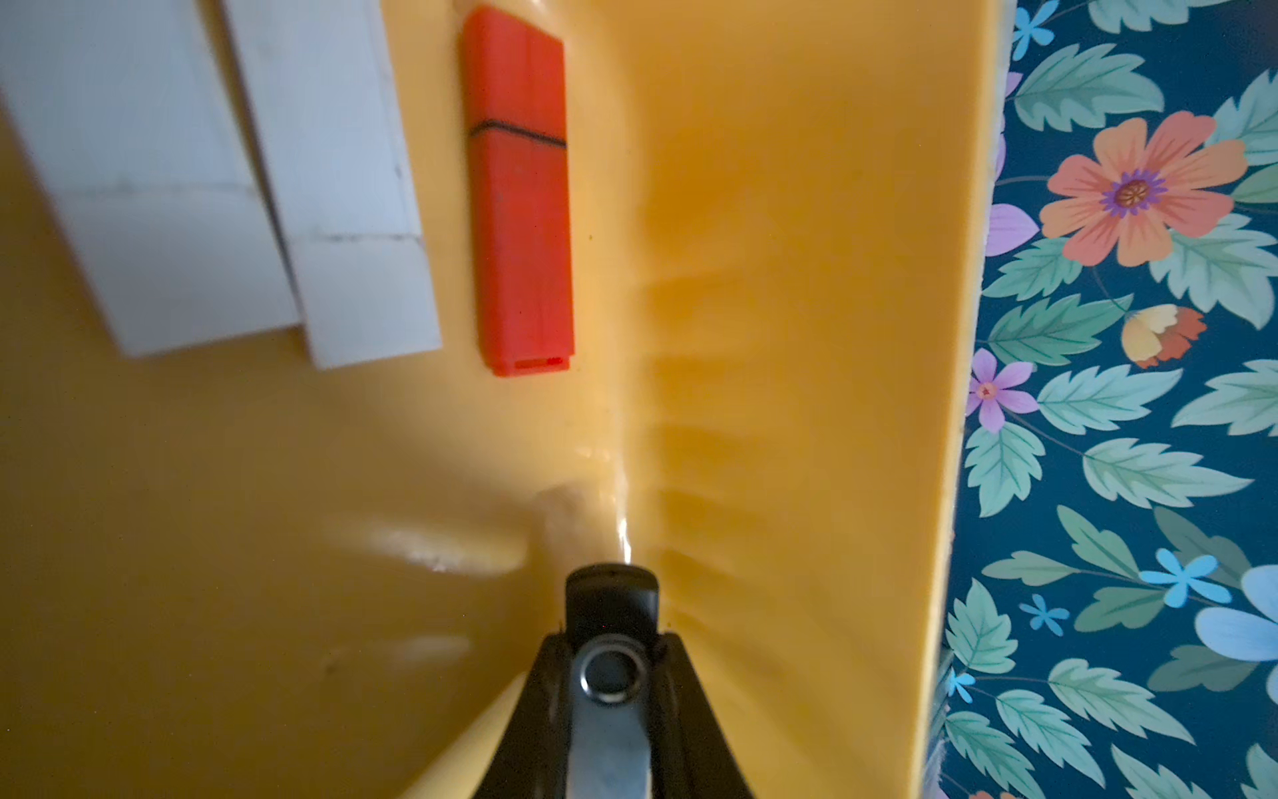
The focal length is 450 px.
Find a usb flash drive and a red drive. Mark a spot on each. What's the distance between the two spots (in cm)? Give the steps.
Usb flash drive: pixel (525, 240), depth ≈ 8.1 cm
Red drive: pixel (521, 200), depth ≈ 8.0 cm
Difference in the image plane ≈ 0.6 cm
Depth difference = 8.1 - 8.0 = 0.1 cm
Straight-line distance = √(difference in the image plane² + depth difference²) = √(0.6² + 0.1²) = 0.6 cm
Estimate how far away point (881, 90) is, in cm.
6.3
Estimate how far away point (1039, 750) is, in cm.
37.7
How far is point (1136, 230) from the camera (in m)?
0.299
